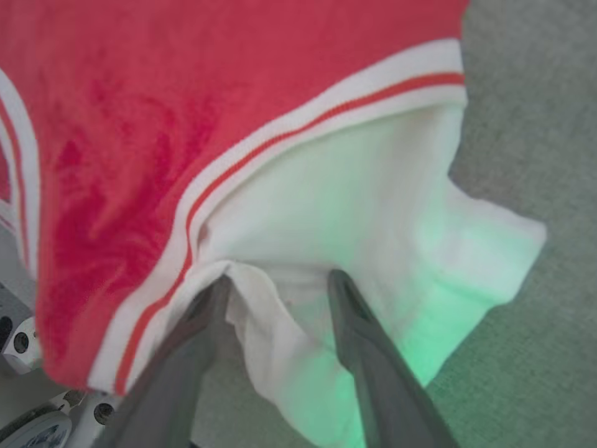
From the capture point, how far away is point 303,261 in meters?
0.115

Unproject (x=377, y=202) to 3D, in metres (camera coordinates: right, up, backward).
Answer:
(0.027, 0.007, -0.108)

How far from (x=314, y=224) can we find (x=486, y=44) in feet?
0.276

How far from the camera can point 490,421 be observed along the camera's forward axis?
102 millimetres

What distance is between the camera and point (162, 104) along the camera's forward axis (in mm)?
122

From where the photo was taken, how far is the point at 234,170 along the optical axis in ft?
0.361

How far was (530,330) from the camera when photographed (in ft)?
0.340

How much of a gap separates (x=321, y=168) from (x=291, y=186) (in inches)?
0.46

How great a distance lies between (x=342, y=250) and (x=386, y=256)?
16 mm

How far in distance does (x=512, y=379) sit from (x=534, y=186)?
2.55 inches

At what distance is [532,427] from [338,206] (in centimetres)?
9.9

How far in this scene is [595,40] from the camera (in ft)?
0.357

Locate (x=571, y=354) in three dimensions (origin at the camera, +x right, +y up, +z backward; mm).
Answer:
(90, -43, -102)

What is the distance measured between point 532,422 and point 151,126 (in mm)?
174

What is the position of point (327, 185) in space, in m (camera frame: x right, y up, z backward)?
(0.010, 0.013, -0.109)

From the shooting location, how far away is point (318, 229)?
4.47 inches

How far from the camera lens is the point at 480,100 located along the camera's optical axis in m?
0.111

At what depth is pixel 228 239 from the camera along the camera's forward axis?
11.1 cm
